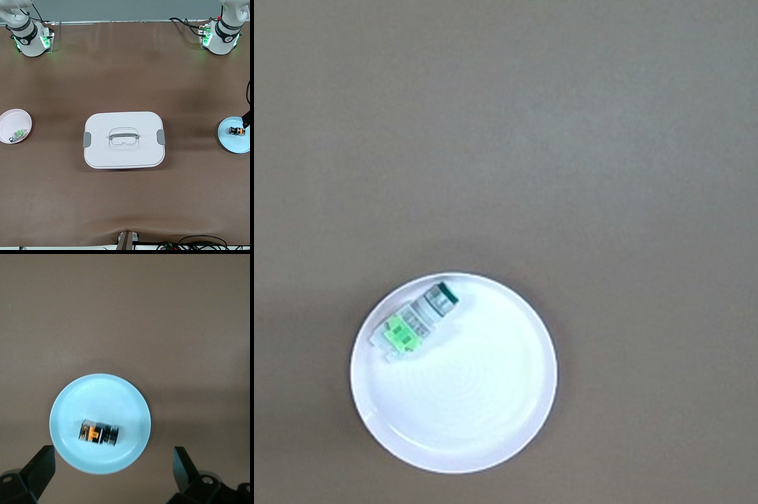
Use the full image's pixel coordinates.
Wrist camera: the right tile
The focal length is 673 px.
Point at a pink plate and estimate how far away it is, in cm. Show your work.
Location: (478, 418)
Edges: (350, 374), (556, 374)
Size in the image = 556 - 350 = 206 px
Real size: about 18.5 cm
Distance from the camera = focal length * real size / size in the image = 673 * 18.5 / 206 = 60.4 cm
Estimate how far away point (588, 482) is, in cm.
63.2
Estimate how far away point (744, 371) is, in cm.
60.4
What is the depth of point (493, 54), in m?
0.56
